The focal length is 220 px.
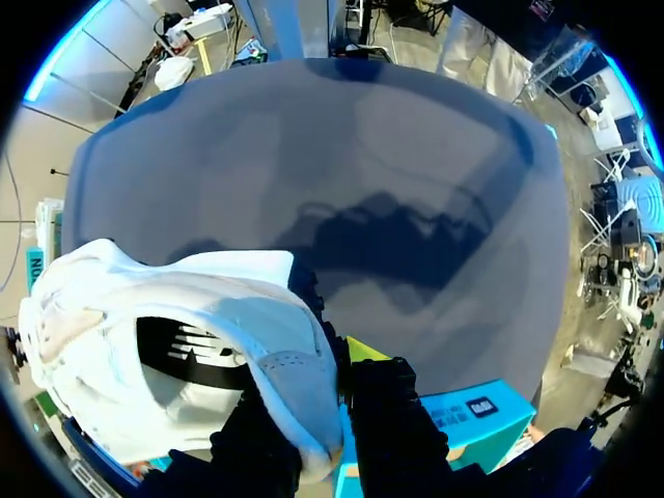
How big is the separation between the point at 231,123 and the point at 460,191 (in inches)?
16.02

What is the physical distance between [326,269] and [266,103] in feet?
0.997

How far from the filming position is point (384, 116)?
0.304m

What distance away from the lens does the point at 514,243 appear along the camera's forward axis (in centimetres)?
30.9

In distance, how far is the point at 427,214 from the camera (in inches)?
12.21

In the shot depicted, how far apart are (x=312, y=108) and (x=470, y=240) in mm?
340

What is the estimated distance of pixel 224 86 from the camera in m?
0.303

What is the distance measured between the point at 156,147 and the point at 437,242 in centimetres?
56.9

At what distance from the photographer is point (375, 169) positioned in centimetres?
30.8

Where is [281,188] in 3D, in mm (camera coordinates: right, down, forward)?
(-72, -98, 311)

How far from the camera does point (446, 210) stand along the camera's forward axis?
0.309 m

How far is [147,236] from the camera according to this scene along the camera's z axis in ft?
1.044

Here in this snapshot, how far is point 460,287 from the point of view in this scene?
0.314m

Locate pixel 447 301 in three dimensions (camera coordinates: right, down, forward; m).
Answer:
(0.191, 0.077, 0.315)

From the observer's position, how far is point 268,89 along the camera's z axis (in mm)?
303

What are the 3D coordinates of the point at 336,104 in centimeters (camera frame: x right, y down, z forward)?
(1.1, -24.9, 30.4)

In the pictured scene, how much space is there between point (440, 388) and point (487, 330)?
141 mm

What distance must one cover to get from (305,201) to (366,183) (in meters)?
0.094
